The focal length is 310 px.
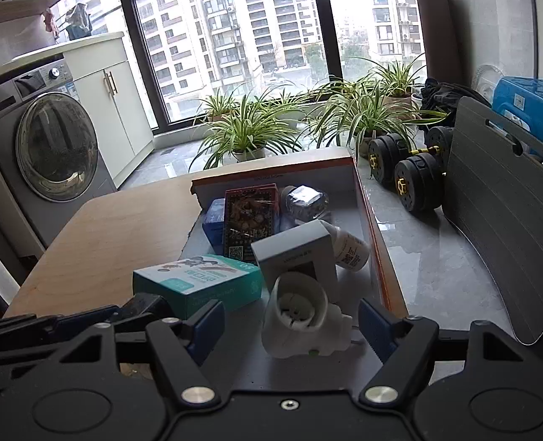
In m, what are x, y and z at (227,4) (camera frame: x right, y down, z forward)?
(-0.288, -1.309, 1.565)

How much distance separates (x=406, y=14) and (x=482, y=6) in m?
0.60

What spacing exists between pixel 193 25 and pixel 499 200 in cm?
188.9

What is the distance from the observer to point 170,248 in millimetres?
395

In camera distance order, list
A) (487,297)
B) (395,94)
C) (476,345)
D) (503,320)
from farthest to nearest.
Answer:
(395,94)
(487,297)
(503,320)
(476,345)

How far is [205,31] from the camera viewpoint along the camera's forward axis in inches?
65.82

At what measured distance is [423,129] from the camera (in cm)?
116.2

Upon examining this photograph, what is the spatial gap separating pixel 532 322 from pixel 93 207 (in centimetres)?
94.6

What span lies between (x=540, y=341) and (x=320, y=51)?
5.958 feet

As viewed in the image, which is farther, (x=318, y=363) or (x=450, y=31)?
(x=450, y=31)

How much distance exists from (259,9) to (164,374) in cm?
199.1

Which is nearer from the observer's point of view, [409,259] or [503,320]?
[503,320]

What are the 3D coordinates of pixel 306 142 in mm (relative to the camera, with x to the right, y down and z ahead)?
(149, -344, 1341)

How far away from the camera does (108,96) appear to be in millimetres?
1510

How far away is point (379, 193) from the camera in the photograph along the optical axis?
105.0 centimetres

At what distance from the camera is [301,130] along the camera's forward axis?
1.36 metres

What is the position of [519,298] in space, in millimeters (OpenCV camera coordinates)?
(529, 165, 500)

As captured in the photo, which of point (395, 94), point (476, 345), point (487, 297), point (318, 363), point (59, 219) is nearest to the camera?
point (476, 345)

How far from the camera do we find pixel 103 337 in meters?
0.08

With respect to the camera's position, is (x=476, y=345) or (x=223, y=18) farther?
(x=223, y=18)

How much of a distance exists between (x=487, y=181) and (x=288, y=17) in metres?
1.54

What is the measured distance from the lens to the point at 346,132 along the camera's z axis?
122.4 centimetres

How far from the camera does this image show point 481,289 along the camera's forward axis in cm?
62.6
